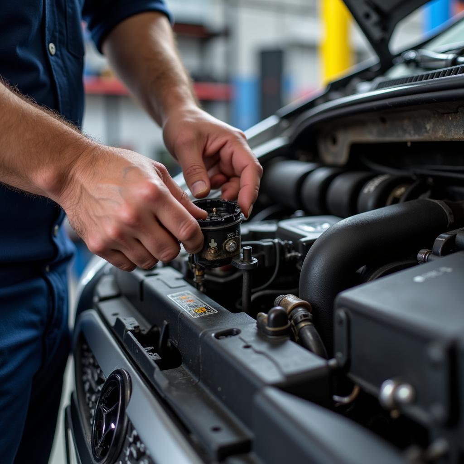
grip width for the black cylindrical engine component at pixel (219,232) ... 4.4 centimetres
the black cylindrical engine component at pixel (219,232) estimated length ... 7.7 centimetres
